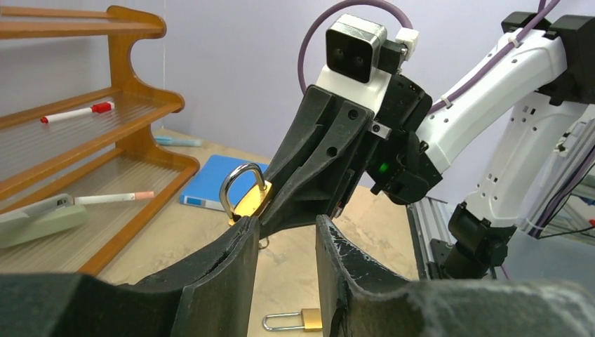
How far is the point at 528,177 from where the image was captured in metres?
0.42

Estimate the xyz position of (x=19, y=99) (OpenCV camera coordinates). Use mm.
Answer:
(-437, -111, 462)

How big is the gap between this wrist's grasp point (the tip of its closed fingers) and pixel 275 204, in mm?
54

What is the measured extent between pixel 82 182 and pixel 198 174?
0.21 metres

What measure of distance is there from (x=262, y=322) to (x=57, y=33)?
1.408ft

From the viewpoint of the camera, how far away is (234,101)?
2.636 ft

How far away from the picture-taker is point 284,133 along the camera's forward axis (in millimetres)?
810

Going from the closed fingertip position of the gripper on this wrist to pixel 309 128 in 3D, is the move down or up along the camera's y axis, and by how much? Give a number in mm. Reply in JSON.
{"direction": "up", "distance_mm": 58}

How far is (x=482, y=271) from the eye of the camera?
49.9 centimetres

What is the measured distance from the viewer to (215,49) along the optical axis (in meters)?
0.76

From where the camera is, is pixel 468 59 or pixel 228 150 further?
pixel 228 150

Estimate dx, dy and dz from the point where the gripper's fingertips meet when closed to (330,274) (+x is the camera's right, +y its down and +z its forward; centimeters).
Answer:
(1.6, 0.4, -6.3)

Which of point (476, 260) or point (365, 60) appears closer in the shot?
point (365, 60)

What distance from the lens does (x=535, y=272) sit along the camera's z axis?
615 mm

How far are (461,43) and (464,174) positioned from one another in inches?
12.49

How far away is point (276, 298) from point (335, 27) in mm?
367

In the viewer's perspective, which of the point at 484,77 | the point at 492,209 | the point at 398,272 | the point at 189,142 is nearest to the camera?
the point at 484,77

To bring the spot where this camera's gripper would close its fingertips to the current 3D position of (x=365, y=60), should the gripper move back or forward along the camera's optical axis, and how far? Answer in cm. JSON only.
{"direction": "forward", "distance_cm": 7.7}

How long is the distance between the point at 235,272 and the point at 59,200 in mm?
509

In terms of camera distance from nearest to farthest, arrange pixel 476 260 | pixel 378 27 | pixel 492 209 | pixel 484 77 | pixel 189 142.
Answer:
pixel 378 27, pixel 484 77, pixel 492 209, pixel 476 260, pixel 189 142

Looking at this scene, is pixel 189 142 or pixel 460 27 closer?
pixel 460 27

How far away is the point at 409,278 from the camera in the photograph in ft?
1.75

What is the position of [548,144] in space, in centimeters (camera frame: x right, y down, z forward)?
(32.4, -3.5, 39.3)

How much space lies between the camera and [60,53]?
20.10 inches

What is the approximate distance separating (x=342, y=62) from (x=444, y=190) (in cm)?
67.1

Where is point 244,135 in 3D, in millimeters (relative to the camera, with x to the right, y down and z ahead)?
(-160, -99, 839)

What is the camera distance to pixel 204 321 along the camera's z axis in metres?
0.07
